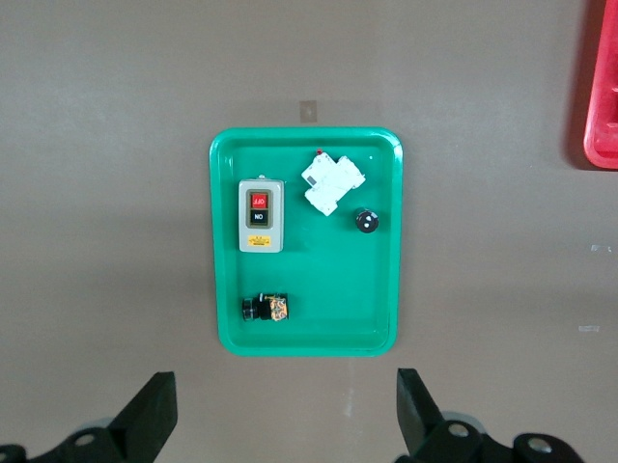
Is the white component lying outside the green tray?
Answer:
No, it's inside the tray
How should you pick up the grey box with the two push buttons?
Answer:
Grip its sides, avoiding the buttons
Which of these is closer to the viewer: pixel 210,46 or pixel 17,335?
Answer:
pixel 210,46
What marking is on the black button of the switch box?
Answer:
The letters NO in white
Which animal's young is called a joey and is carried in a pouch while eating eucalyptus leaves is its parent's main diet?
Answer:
It is the koala, a marsupial that feeds mostly on eucalyptus leaves.
